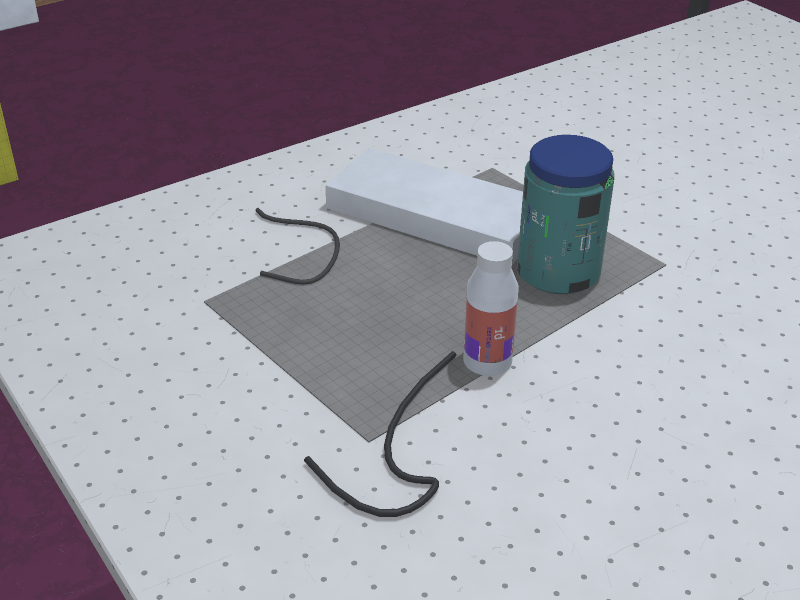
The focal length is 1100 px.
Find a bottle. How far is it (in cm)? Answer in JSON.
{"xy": [491, 311], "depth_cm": 95.9}
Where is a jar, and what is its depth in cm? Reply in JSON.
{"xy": [565, 213], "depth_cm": 103.8}
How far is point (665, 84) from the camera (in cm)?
147.5
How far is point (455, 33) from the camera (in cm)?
377.3
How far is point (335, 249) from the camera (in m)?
1.15
